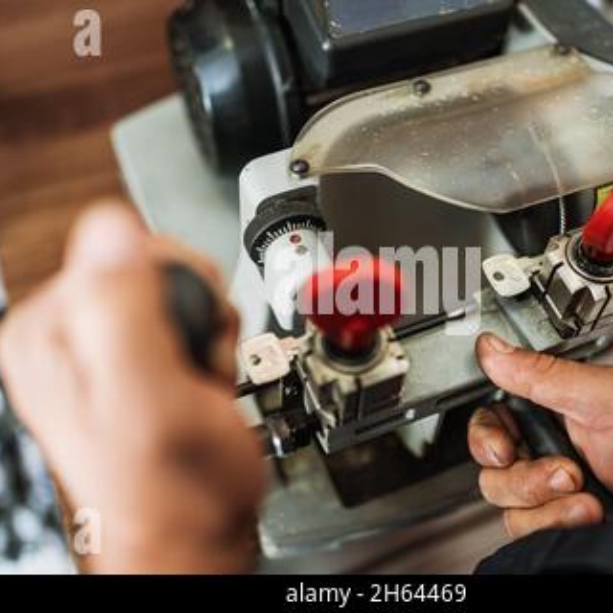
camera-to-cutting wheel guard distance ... 29.5 inches.
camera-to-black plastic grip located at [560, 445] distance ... 30.1 inches.
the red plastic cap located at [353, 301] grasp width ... 1.7 inches.
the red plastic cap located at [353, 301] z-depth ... 23.6 inches.
